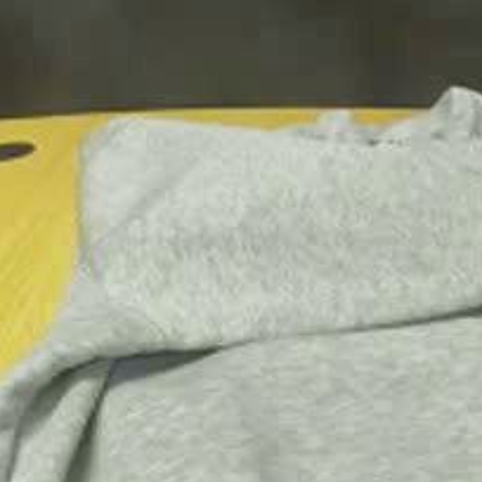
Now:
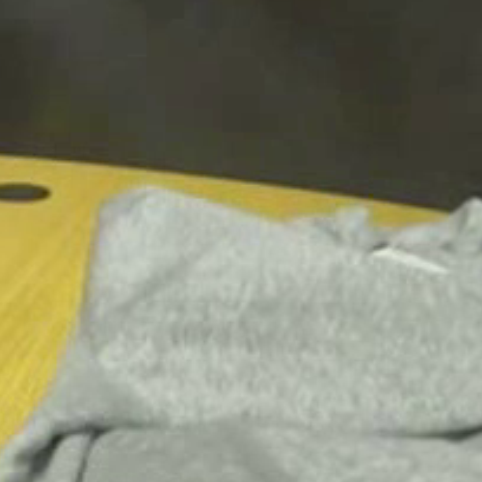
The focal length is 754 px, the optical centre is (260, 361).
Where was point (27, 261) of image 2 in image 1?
[18, 212]
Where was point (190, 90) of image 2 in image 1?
[152, 31]
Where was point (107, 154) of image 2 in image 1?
[89, 105]
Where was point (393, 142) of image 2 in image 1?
[367, 52]
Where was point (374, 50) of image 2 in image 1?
out of view
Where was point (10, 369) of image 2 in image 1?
[11, 320]
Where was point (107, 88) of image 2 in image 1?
[69, 42]
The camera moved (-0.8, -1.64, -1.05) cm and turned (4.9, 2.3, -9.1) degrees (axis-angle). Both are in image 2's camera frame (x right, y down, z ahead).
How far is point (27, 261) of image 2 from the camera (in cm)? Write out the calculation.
Match in image 1: (18, 212)
Lens distortion: too large to triangulate
Depth by eye ~ 46.8 cm
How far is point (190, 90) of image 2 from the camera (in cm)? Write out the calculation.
Match in image 1: (152, 31)
Lens distortion: too large to triangulate
Depth by eye ~ 70.7 cm
